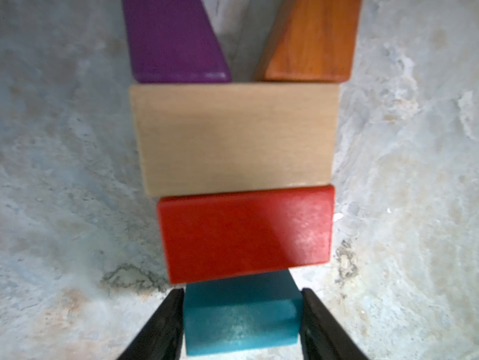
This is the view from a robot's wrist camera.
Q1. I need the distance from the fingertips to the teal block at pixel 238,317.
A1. about 0.7 inches

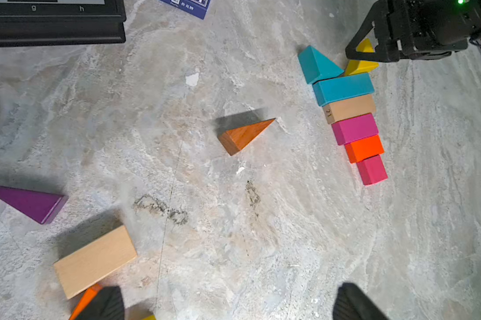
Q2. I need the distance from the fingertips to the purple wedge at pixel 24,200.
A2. about 8.4 inches

